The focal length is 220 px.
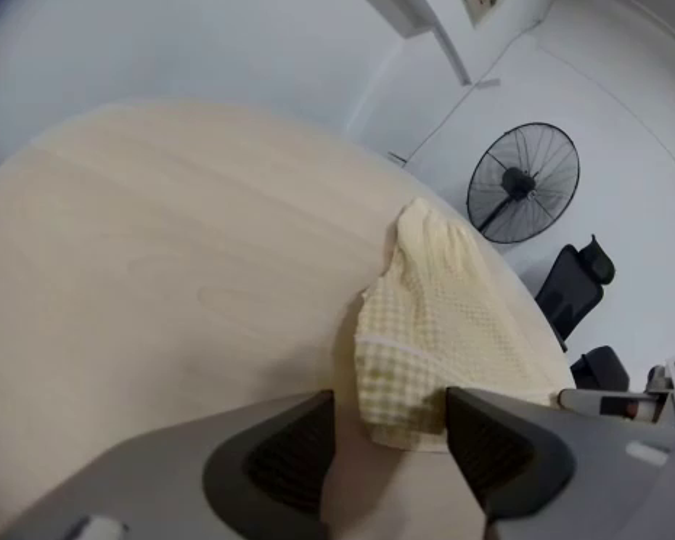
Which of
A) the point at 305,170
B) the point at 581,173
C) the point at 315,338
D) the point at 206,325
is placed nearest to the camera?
the point at 206,325

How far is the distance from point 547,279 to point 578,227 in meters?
0.668

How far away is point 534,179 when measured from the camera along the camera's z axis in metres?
0.866

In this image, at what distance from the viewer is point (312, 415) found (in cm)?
7.1

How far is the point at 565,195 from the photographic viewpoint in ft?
2.733

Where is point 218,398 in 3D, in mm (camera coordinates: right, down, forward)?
(-53, 53, 83)

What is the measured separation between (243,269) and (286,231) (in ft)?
0.194

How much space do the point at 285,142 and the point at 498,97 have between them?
173.4cm

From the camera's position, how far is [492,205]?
1.069 m

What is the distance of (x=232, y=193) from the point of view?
192 millimetres

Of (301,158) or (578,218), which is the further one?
(578,218)

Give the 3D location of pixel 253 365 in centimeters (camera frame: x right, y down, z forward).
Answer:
(-4.2, 4.5, 10.0)

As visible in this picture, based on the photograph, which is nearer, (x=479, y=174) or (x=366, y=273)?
(x=366, y=273)

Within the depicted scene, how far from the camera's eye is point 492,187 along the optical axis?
3.219 ft

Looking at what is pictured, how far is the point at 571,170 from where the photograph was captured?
73.2 centimetres

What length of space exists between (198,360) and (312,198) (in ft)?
0.674

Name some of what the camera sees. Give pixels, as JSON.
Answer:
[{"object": "pants", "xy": [424, 338]}]

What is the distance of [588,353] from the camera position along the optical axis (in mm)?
673
